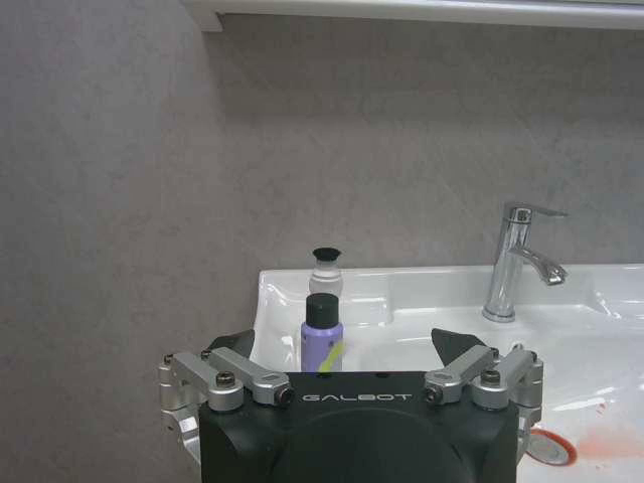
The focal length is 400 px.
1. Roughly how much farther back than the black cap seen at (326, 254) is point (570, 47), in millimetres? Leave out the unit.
121
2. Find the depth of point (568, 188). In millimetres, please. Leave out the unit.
680
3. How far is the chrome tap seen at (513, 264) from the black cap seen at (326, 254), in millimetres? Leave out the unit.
314
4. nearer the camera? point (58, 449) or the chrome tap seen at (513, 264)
chrome tap seen at (513, 264)
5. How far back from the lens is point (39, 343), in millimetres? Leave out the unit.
671
